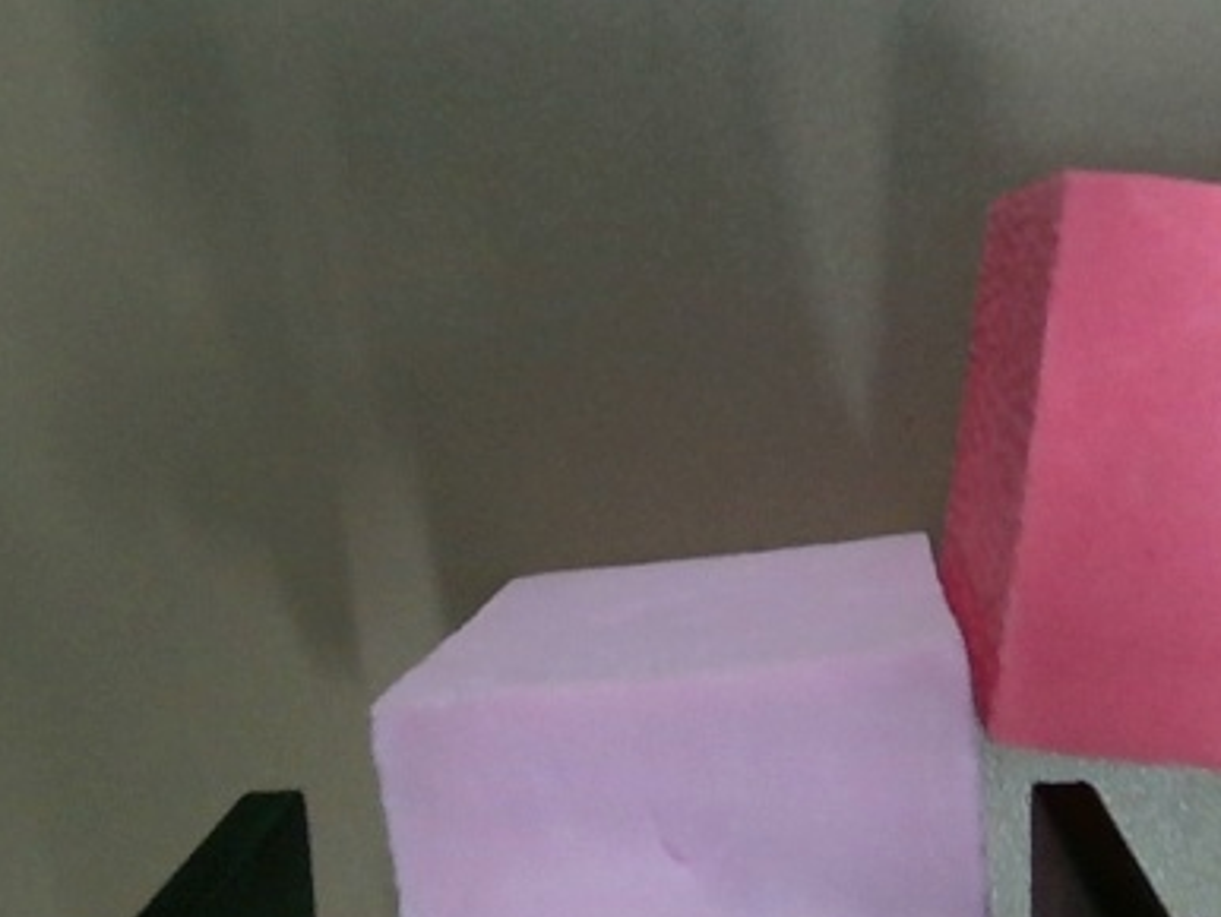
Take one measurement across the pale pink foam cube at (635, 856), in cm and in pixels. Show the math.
Actual size ≈ 6.0 cm
Opposite edges: (399, 883), (978, 819)
Apparent size = √((978 - 399)² + (883 - 819)²) = 583 px
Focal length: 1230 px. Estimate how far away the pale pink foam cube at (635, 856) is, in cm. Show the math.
Depth = focal length × actual size / apparent size = 1230 × 6.0 / 583 = 12.7 cm
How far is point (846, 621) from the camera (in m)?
0.136
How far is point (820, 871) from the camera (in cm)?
12.3
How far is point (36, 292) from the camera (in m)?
0.186
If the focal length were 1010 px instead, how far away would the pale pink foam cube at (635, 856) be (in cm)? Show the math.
Depth = focal length × actual size / apparent size = 1010 × 6.0 / 583 = 10.4 cm
